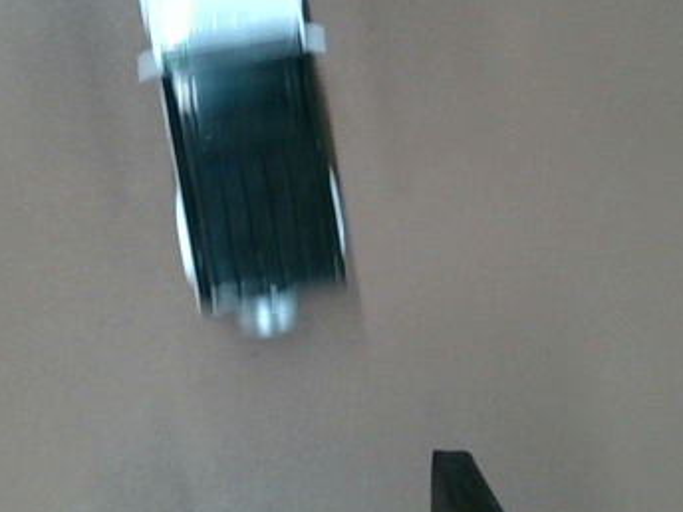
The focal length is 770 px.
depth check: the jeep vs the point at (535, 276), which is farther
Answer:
point at (535, 276)
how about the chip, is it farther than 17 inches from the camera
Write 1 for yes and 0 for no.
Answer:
No chip in this image
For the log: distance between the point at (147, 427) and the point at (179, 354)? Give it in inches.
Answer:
1.1
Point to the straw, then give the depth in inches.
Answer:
Not in frame
